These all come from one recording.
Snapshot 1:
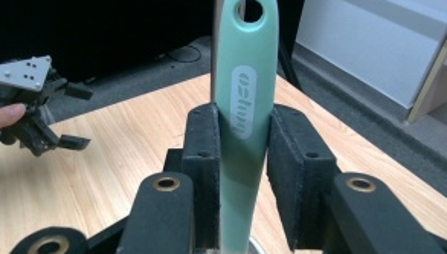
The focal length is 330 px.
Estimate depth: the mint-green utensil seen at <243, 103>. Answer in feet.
0.3 ft
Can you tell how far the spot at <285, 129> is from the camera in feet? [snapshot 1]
0.3 ft
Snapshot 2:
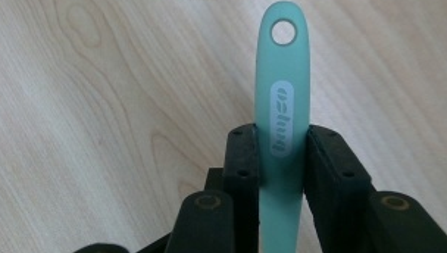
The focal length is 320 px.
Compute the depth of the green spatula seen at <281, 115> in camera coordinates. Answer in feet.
0.3 ft
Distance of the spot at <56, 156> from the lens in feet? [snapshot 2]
0.6 ft
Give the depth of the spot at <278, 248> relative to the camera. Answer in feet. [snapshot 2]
0.3 ft
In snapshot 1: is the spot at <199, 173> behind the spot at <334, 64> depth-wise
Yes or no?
no
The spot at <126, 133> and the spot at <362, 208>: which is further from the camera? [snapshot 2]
the spot at <126, 133>
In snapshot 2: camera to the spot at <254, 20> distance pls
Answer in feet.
0.5 ft
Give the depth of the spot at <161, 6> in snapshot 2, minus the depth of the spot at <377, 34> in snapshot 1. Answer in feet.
-4.4 ft
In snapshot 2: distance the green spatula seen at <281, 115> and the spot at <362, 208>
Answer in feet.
0.1 ft
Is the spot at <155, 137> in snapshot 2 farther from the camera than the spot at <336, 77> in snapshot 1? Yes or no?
no
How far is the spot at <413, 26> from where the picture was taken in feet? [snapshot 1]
4.5 ft
